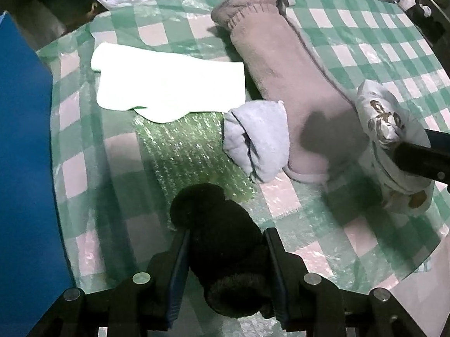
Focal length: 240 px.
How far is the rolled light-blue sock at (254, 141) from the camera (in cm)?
18.6
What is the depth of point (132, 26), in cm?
21.9
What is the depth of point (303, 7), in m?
0.266
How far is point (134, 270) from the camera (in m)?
0.158
